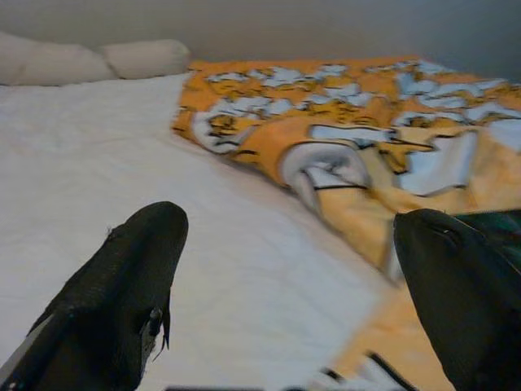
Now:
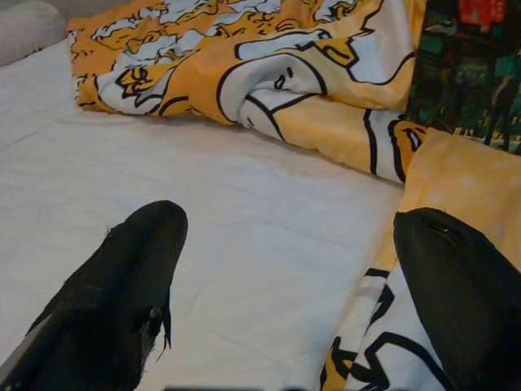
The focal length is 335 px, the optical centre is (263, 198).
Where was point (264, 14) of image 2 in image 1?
[351, 105]
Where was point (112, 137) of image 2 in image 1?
[186, 162]
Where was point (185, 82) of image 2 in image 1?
[258, 141]
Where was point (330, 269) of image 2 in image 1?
[315, 338]
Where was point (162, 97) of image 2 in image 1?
[238, 146]
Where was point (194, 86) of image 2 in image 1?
[264, 147]
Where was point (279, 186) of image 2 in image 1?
[301, 252]
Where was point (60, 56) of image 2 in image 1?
[174, 85]
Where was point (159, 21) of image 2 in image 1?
[261, 83]
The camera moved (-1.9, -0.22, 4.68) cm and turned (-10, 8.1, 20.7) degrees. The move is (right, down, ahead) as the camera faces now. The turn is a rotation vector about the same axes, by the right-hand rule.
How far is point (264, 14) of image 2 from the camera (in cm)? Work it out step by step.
In image 1: (351, 105)
Lens distortion: small
Without the rotation = (351, 105) rotated by (10, -8.1, -20.7) degrees = (256, 23)
Parallax in y = 23 - 14 = 9 px, too small to triangulate
Depth ~ 67.4 cm
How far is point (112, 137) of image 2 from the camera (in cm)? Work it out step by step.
In image 1: (186, 162)
Lens distortion: small
Without the rotation = (186, 162) rotated by (10, -8.1, -20.7) degrees = (113, 140)
Parallax in y = 140 - 137 = 3 px, too small to triangulate
Depth ~ 47.8 cm
